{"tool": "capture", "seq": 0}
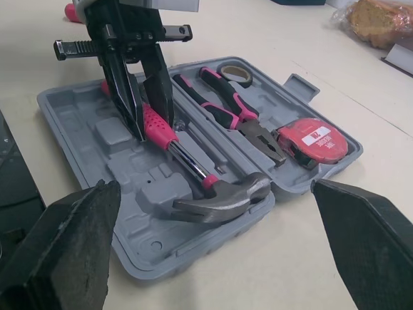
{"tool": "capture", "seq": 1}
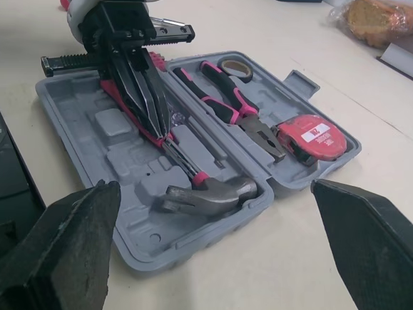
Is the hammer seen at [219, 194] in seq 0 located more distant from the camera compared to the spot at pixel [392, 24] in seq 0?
no
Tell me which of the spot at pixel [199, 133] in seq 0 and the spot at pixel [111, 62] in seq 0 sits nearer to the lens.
the spot at pixel [111, 62] in seq 0
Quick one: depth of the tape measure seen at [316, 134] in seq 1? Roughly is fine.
28 centimetres
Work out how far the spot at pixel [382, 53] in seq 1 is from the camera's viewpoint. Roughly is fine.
61 centimetres
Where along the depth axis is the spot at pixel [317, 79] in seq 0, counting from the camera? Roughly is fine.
44 centimetres
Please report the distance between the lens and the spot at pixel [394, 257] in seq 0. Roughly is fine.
6 centimetres
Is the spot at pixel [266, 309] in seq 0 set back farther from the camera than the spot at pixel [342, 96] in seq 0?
no
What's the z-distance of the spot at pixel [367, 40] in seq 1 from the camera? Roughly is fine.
61 centimetres
